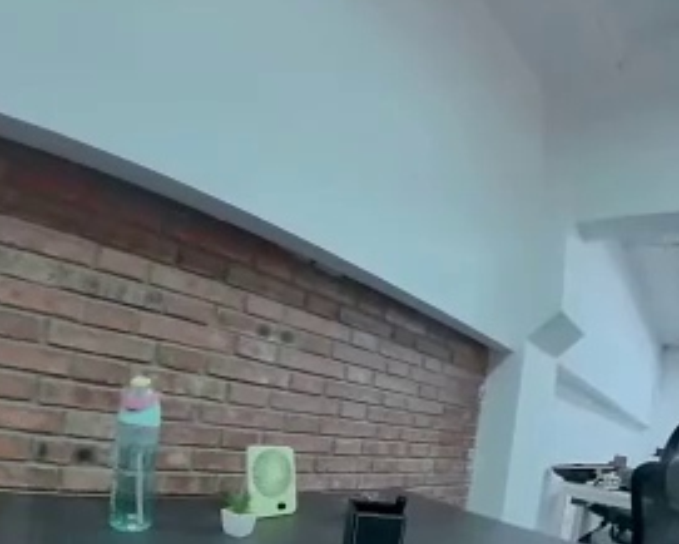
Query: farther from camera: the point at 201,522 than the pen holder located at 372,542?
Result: yes
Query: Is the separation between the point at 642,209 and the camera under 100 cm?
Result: no
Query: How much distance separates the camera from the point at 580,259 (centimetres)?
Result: ~172.3 cm
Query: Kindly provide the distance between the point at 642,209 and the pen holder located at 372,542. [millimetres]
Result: ~1835 mm
